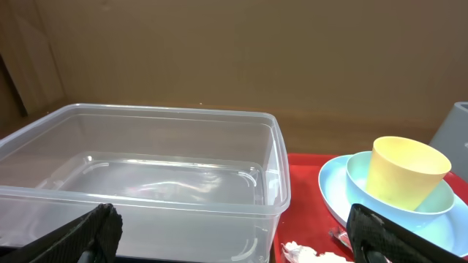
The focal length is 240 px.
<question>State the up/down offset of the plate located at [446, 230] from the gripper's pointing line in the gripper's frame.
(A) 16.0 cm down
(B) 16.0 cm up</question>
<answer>A</answer>
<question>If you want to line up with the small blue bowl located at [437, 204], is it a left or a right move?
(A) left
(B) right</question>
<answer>B</answer>
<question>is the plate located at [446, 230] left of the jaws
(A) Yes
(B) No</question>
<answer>B</answer>
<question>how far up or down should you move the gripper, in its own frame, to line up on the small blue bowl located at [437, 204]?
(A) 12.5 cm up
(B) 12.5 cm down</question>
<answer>B</answer>
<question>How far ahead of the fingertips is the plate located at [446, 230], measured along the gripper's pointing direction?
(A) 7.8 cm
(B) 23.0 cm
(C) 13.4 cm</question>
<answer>C</answer>
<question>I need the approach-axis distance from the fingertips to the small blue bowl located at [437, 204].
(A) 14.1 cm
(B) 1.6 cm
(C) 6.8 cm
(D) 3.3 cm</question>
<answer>A</answer>
